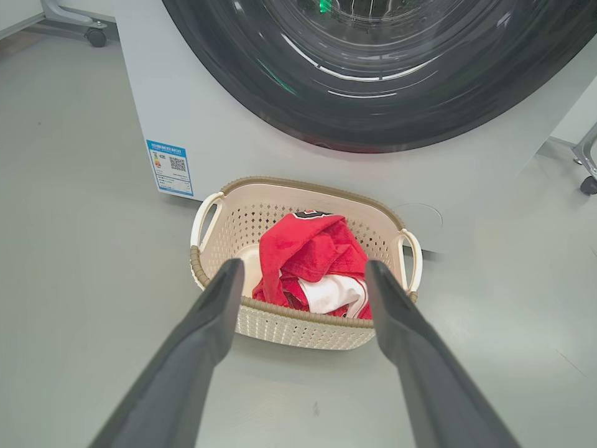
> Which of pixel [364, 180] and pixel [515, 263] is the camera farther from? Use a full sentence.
Between pixel [364, 180] and pixel [515, 263], the greater distance from the camera belongs to pixel [515, 263].
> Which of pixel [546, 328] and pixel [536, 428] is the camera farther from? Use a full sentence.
Between pixel [546, 328] and pixel [536, 428], the greater distance from the camera belongs to pixel [546, 328].
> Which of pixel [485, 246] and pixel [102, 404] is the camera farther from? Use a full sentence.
Between pixel [485, 246] and pixel [102, 404], the greater distance from the camera belongs to pixel [485, 246].
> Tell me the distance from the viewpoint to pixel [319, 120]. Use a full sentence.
The camera is separated from pixel [319, 120] by 14.7 inches.
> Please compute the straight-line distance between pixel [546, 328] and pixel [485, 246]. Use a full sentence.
Pixel [546, 328] and pixel [485, 246] sit about 8.7 inches from each other.
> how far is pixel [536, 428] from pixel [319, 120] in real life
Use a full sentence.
The real-world distance between pixel [319, 120] and pixel [536, 428] is approximately 23.7 inches.
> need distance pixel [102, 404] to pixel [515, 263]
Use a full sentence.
Measured point to point, pixel [102, 404] and pixel [515, 263] are 34.3 inches apart.
